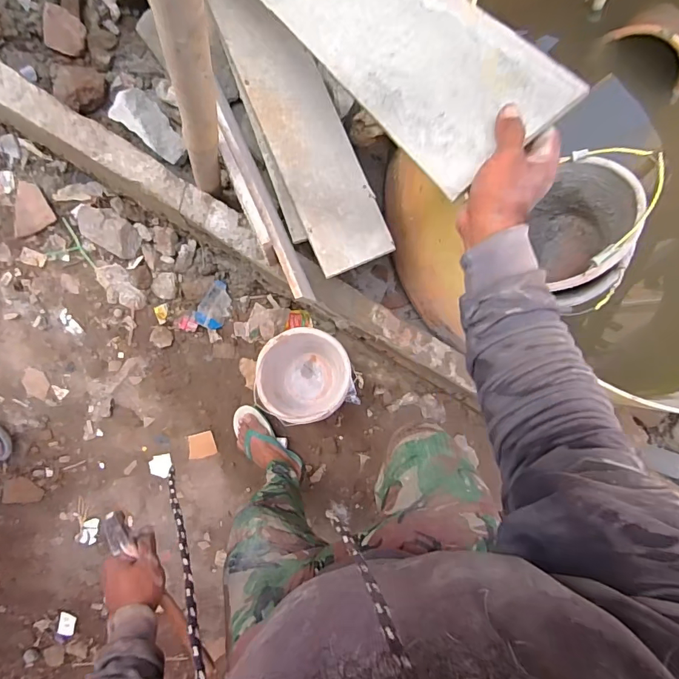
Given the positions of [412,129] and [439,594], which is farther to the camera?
[412,129]

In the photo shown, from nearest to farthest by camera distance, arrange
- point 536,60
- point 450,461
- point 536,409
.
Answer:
1. point 536,409
2. point 536,60
3. point 450,461

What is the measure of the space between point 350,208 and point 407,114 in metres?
0.431

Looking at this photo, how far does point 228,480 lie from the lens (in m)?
1.319

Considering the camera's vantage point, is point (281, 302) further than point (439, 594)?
Yes

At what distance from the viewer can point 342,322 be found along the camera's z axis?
128.5cm

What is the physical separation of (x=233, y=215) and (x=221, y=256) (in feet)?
0.776

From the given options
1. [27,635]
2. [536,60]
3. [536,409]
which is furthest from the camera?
[27,635]

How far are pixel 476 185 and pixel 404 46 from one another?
0.834ft

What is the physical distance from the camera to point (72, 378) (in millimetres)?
1234

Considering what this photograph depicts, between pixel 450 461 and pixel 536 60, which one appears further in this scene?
pixel 450 461

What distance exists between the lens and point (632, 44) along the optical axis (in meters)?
1.191

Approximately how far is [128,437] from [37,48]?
105.3cm

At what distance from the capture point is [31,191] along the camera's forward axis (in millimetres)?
1216

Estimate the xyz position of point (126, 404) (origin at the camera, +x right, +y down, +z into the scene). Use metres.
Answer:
(-0.646, 0.201, 1.249)

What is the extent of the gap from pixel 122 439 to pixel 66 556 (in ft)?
1.286

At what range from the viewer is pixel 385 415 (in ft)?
4.664

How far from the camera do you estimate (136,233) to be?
1243 millimetres

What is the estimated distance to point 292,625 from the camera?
14.07 inches

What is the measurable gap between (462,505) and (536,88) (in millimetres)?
531

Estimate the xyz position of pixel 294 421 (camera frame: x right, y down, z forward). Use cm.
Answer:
(-12.8, 22.9, 116.5)

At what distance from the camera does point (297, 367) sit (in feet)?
4.425

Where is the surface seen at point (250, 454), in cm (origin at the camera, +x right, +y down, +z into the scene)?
(-27.6, 35.8, 128.6)
